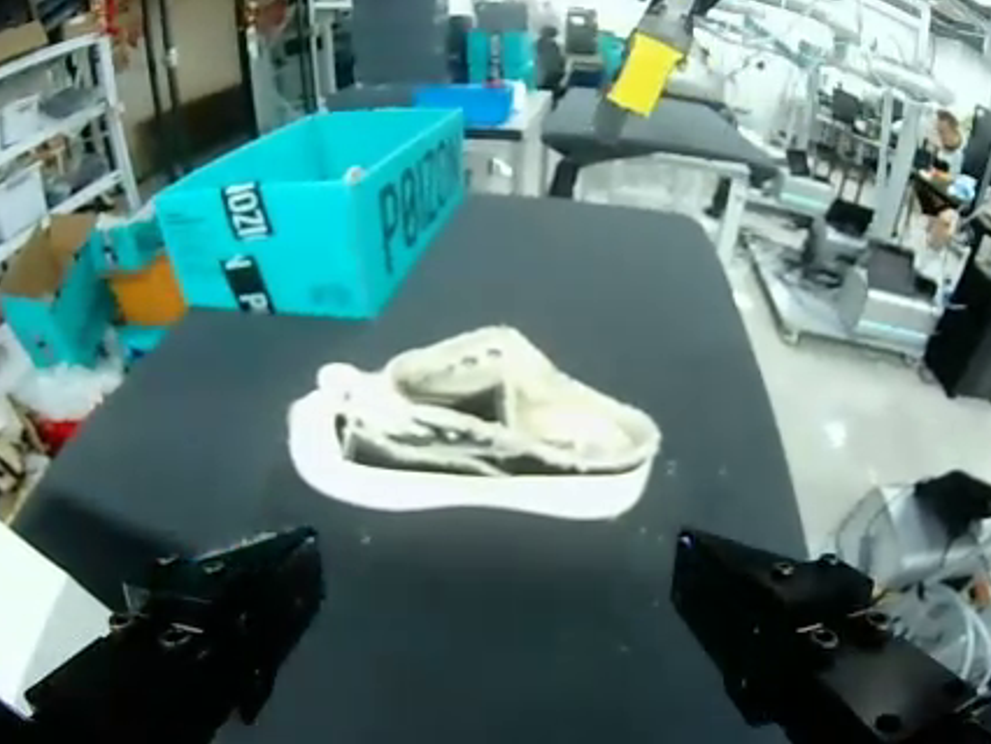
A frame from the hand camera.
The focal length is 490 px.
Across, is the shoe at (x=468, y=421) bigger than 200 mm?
No
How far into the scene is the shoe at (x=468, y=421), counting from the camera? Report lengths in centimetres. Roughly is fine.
Approx. 27 cm
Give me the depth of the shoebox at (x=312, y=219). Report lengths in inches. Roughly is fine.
Approx. 18 in
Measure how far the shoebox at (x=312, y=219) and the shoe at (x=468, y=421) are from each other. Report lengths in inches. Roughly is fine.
Approx. 12 in
